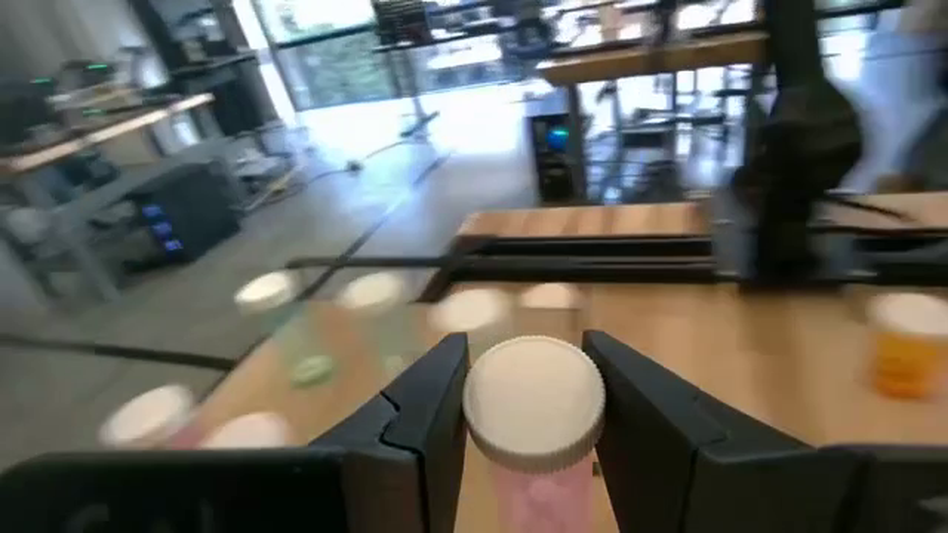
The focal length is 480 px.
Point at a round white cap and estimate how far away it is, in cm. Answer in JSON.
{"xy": [535, 391], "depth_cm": 8.4}
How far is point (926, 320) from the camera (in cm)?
32.1
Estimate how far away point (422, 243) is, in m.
2.505
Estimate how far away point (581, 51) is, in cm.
173.8
